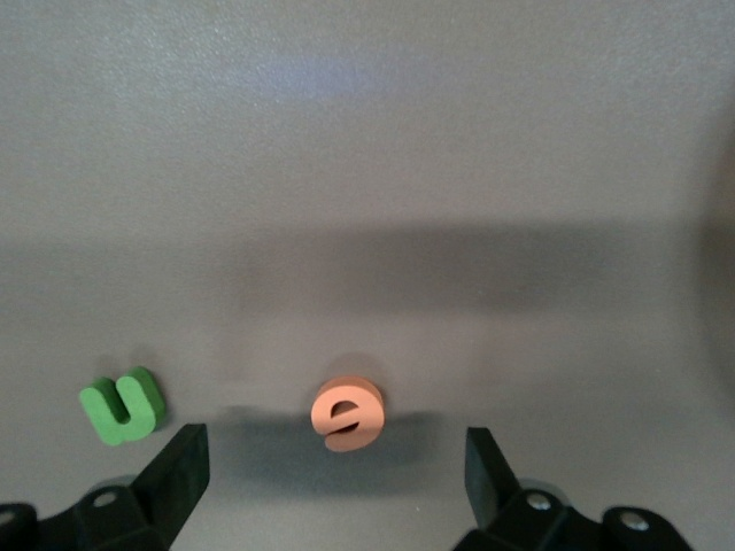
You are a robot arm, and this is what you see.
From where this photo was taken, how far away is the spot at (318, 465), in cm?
16.9
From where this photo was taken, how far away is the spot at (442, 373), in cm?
15.9
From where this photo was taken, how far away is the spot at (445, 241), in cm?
14.8
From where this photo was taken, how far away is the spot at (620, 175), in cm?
14.1
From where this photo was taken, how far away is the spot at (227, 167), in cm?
14.3
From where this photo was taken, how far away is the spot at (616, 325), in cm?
15.4
